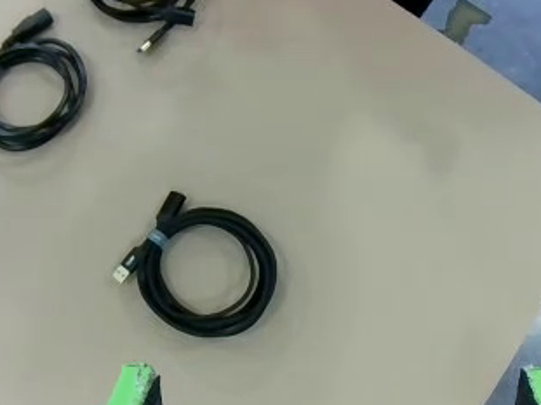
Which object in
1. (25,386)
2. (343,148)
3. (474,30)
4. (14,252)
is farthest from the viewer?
(474,30)

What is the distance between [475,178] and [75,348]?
1.381 feet

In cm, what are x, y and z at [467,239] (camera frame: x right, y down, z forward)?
(19.1, 3.5, 59.3)

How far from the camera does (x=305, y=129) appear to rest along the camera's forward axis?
62.2 cm

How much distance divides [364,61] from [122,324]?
0.36m

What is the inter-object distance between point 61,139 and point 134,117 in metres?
0.08

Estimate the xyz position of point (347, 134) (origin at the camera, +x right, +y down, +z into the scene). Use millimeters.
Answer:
(76, -68, 622)

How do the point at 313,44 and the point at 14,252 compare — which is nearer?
the point at 14,252

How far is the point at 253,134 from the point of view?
2.027 feet

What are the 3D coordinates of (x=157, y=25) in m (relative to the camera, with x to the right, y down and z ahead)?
(-0.123, -0.190, 0.655)

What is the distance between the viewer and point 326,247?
0.58 m

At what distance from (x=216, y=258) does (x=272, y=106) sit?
164 mm

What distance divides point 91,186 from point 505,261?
409mm

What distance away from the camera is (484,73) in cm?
65.7

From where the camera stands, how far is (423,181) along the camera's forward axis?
2.002ft

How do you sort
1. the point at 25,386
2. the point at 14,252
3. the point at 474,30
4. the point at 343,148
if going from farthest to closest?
the point at 474,30, the point at 343,148, the point at 14,252, the point at 25,386

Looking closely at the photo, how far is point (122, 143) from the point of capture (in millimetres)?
608

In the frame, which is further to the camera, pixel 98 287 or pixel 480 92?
pixel 480 92

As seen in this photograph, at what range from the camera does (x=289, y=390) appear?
539 mm

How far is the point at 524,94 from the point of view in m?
0.65

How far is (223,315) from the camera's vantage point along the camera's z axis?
0.54 m

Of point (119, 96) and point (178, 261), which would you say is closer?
point (178, 261)

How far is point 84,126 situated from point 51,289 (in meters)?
0.17
